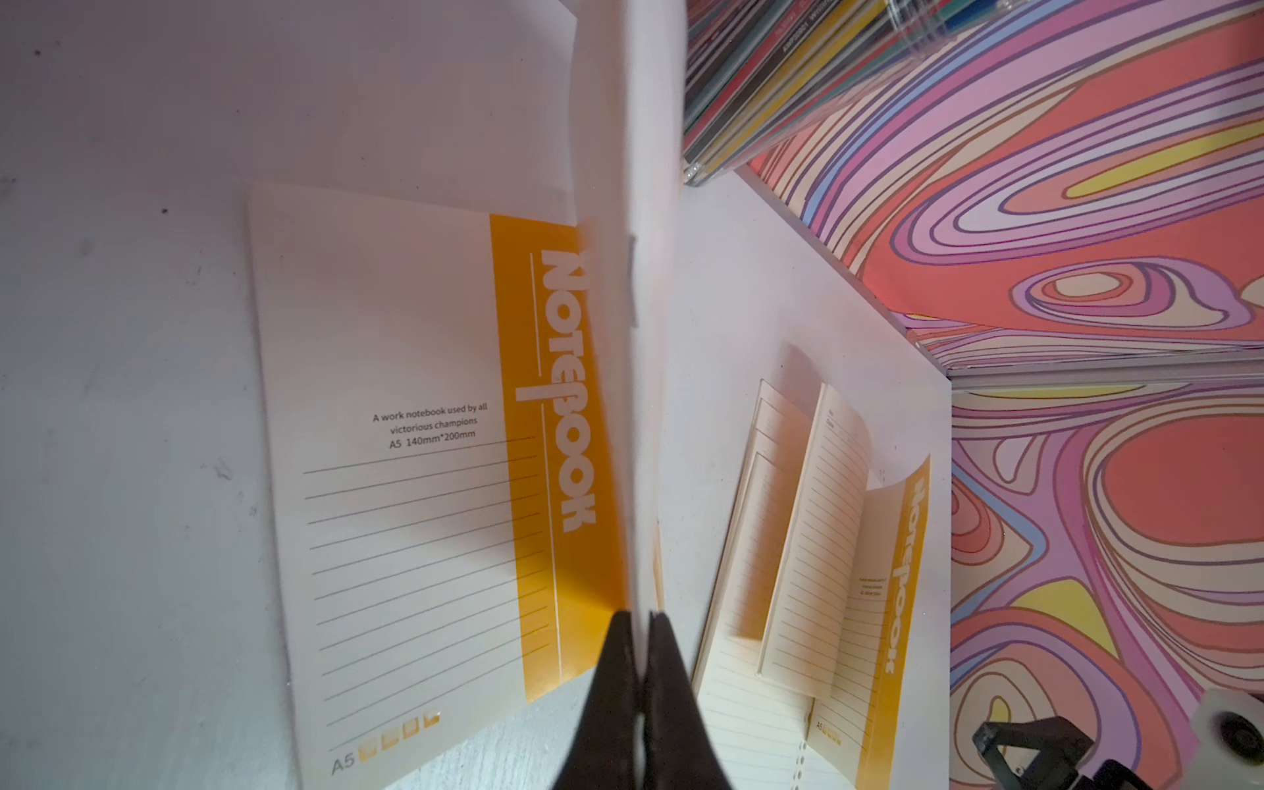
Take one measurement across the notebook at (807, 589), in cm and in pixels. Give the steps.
Actual span ≈ 13.0 cm
Edge pixels: (717, 577), (912, 604)
Span in pixels = √((912 − 717)² + (604 − 577)²) = 197 px
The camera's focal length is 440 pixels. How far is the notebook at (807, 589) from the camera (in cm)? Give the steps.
Depth = focal length × actual span / span in pixels = 440 × 13.0 / 197 = 29.0 cm
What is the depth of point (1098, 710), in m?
0.60
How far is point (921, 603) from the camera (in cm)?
59.3
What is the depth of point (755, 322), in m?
0.35
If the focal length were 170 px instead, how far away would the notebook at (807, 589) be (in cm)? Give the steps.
Depth = focal length × actual span / span in pixels = 170 × 13.0 / 197 = 11.2 cm
